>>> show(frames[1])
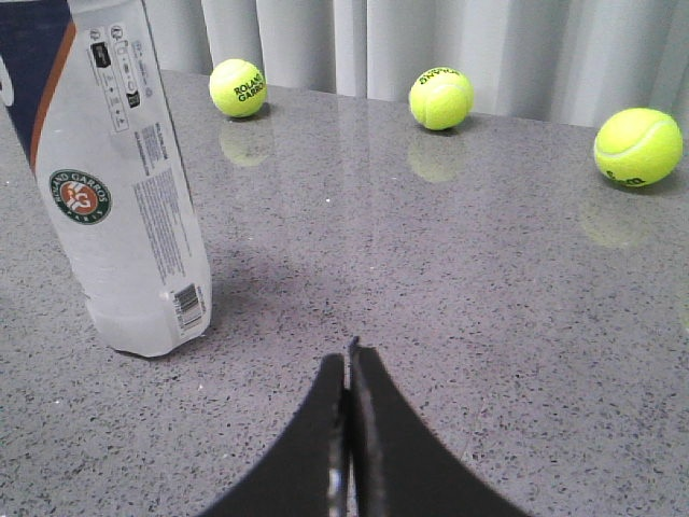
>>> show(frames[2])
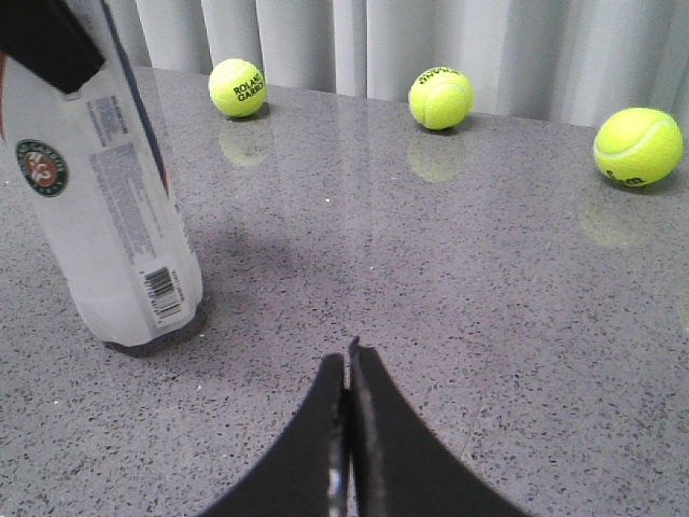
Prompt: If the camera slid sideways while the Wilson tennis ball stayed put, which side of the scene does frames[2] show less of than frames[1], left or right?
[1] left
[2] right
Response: 1

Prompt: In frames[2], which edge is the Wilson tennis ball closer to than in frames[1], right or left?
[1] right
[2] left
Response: 2

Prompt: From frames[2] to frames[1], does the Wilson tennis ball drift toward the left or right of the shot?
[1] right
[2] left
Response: 1

